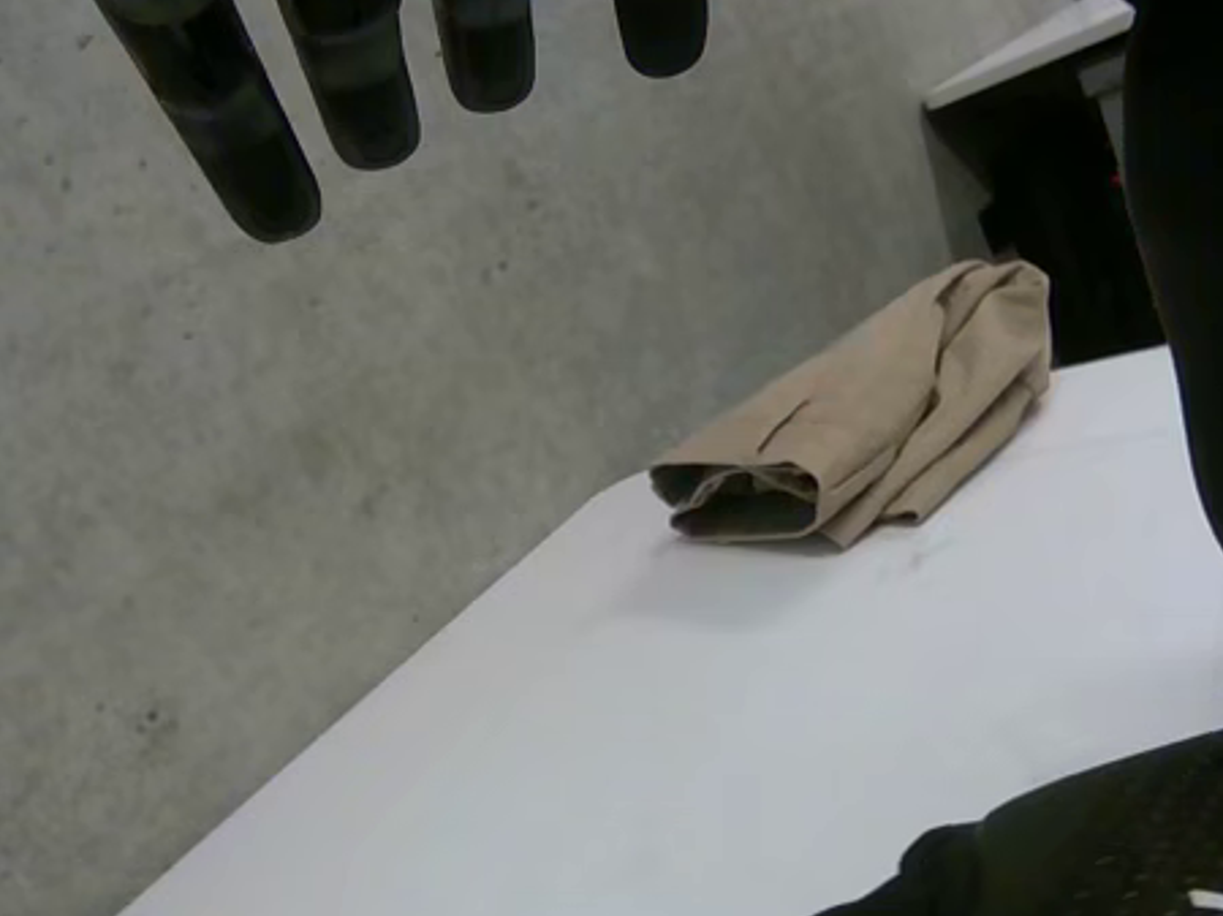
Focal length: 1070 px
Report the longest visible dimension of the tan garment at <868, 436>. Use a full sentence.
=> The estimate for the length of the tan garment at <868, 436> is 24.5 cm.
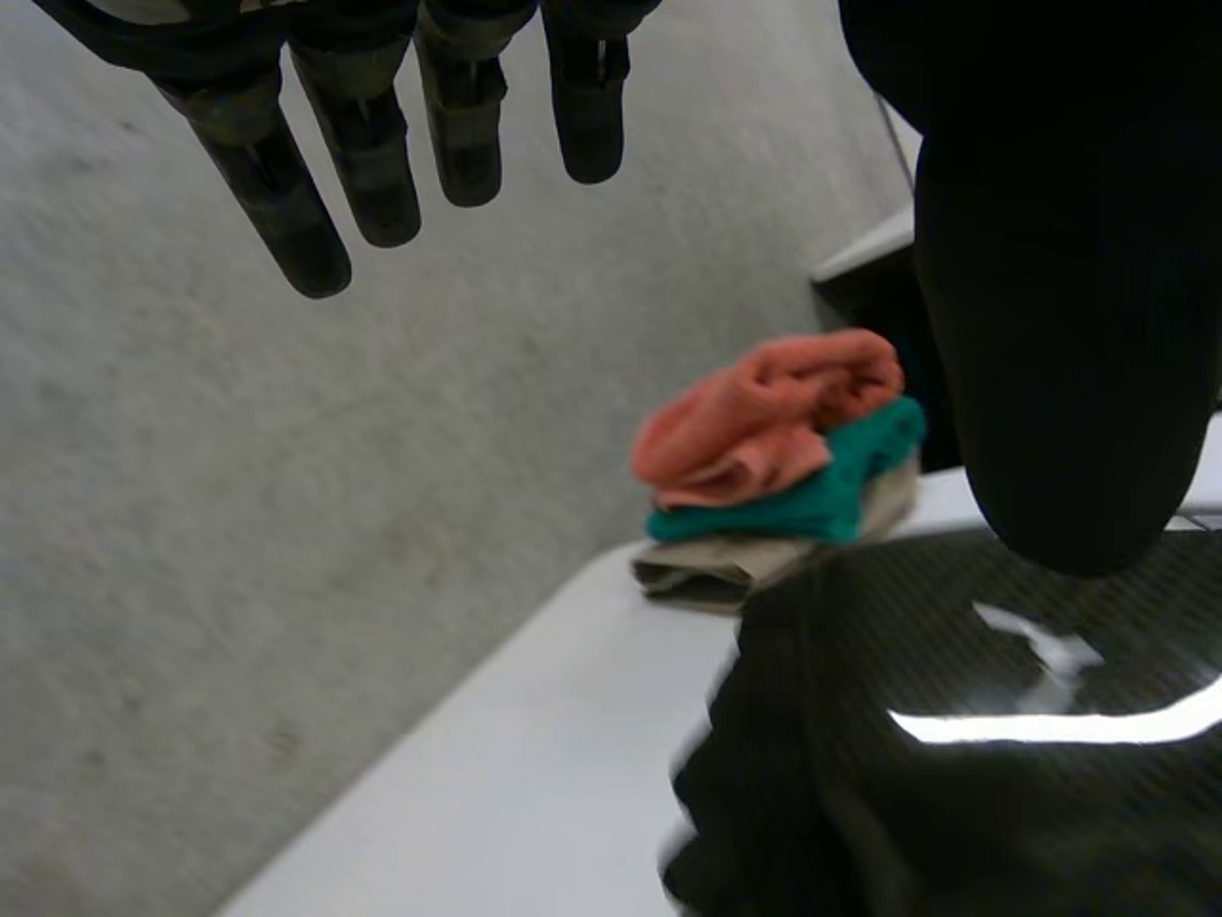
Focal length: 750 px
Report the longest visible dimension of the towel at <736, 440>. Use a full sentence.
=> The estimate for the length of the towel at <736, 440> is 22.2 cm.
